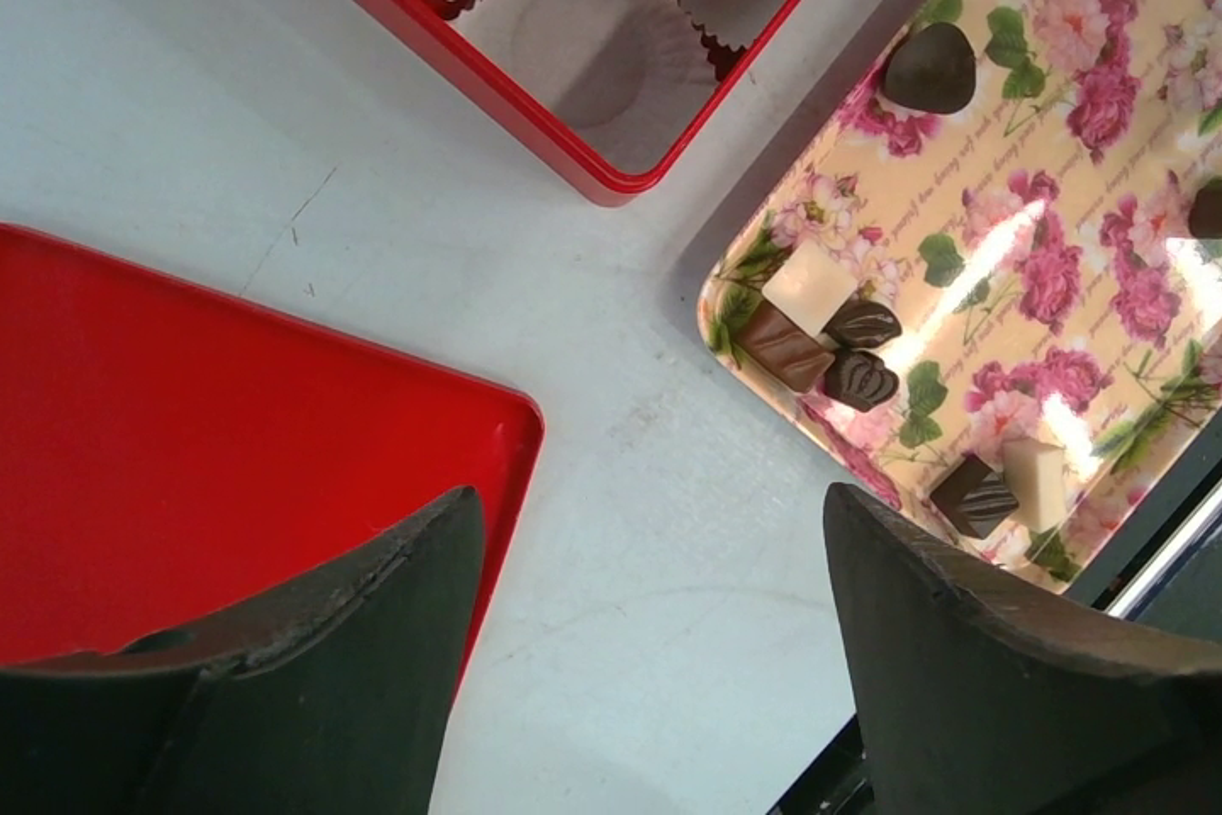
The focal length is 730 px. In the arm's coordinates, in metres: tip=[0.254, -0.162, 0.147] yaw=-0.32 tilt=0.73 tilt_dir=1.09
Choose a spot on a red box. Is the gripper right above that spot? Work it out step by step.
Red box: at (462, 55)
Where the gripper would land: (600, 395)
Error right in the picture ≈ -0.042 m
Error up in the picture ≈ 0.107 m
Picture right, in the arm's axes = (cos(yaw), sin(yaw)) = (cos(-0.32), sin(-0.32)) = (0.949, -0.315)
Picture up, in the arm's axes = (-sin(yaw), cos(yaw)) = (0.315, 0.949)
Move = error right × picture right + error up × picture up = -0.042 × (0.949, -0.315) + 0.107 × (0.315, 0.949) = (-0.006, 0.115) m
Goal = tip + move = (0.254, -0.162) + (-0.006, 0.115) = (0.248, -0.047) m
Distance to move = √((-0.006)² + 0.115²) = 0.115 m
Lined up (within 0.02 m)? 0.115 ≥ 0.02, so no
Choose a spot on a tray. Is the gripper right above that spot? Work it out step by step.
Tray: at (187, 442)
Where the gripper would land: (600, 395)
Error right in the picture ≈ -0.151 m
Error up in the picture ≈ -0.013 m
Picture right, in the arm's axes = (cos(yaw), sin(yaw)) = (cos(-0.32), sin(-0.32)) = (0.949, -0.315)
Picture up, in the arm's axes = (-sin(yaw), cos(yaw)) = (0.315, 0.949)
Move = error right × picture right + error up × picture up = -0.151 × (0.949, -0.315) + (-0.013) × (0.315, 0.949) = (-0.147, 0.035) m
Goal = tip + move = (0.254, -0.162) + (-0.147, 0.035) = (0.107, -0.127) m
Distance to move = √((-0.147)² + 0.035²) = 0.151 m
Lined up (within 0.02 m)? 0.151 ≥ 0.02, so no
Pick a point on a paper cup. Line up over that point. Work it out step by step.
Paper cup: at (608, 58)
Where the gripper would land: (600, 395)
Error right in the picture ≈ 0.003 m
Error up in the picture ≈ 0.123 m
Picture right, in the arm's axes = (cos(yaw), sin(yaw)) = (cos(-0.32), sin(-0.32)) = (0.949, -0.315)
Picture up, in the arm's axes = (-sin(yaw), cos(yaw)) = (0.315, 0.949)
Move = error right × picture right + error up × picture up = 0.003 × (0.949, -0.315) + 0.123 × (0.315, 0.949) = (0.042, 0.116) m
Goal = tip + move = (0.254, -0.162) + (0.042, 0.116) = (0.296, -0.046) m
Distance to move = √(0.042² + 0.116²) = 0.123 m
Lined up to begin with (within 0.02 m)? 0.123 ≥ 0.02, so no
